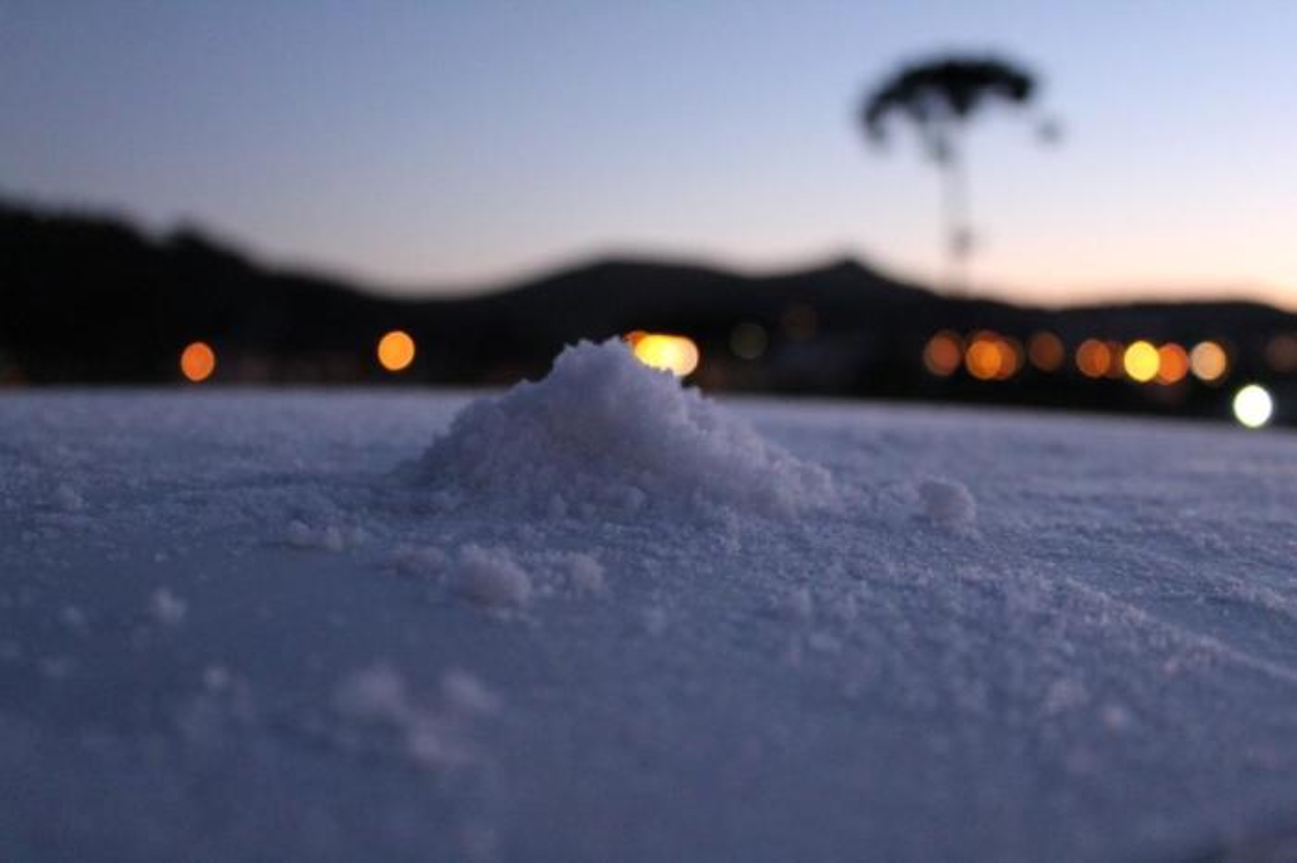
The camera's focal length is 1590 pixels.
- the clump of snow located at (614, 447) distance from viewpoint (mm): 289
